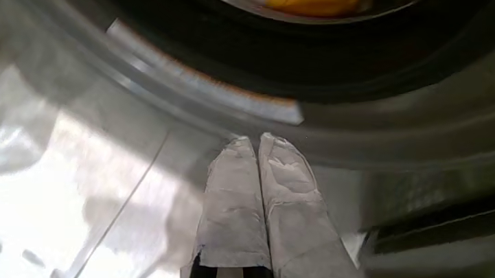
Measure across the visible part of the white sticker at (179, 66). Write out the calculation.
Real size: about 25.5 cm
Endpoints: (107, 34), (301, 122)
Size in the image = sqrt((301 - 107)^2 + (122 - 34)^2) = 213 px
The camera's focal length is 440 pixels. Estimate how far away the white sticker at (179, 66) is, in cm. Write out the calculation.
Depth = focal length * real size / size in the image = 440 * 25.5 / 213 = 52.7 cm
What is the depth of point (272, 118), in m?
0.518
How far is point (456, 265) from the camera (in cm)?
56.0
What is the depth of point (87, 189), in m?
0.816
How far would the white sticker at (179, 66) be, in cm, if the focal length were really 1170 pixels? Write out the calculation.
Depth = focal length * real size / size in the image = 1170 * 25.5 / 213 = 140.1 cm
